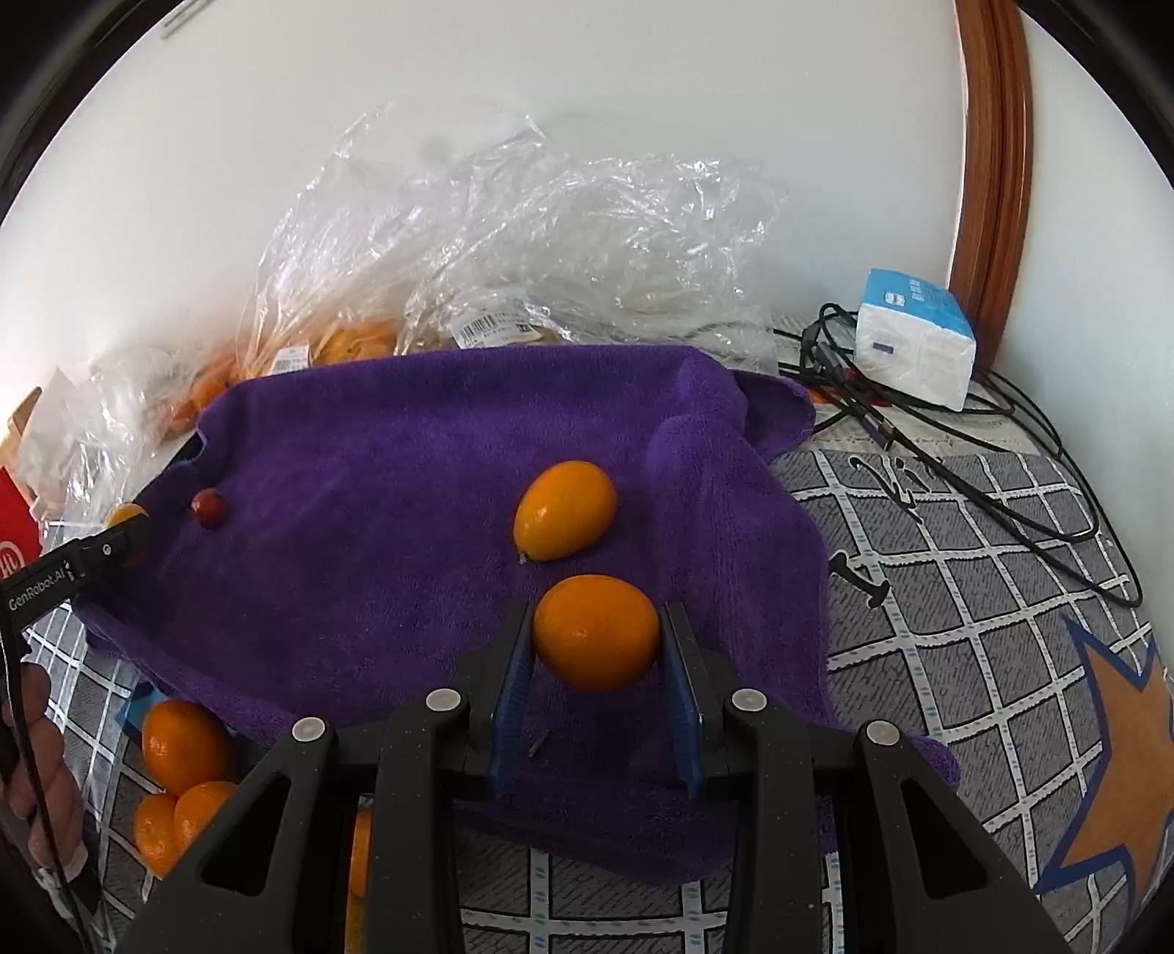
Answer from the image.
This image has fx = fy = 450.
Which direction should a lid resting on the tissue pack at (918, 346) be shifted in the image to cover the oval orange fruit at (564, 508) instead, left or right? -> Left.
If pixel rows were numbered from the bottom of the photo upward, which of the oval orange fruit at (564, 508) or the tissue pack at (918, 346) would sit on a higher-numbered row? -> The tissue pack.
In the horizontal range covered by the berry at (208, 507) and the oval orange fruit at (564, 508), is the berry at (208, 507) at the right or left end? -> Left.
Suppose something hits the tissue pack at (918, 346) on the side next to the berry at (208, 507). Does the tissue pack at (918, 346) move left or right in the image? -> Right.
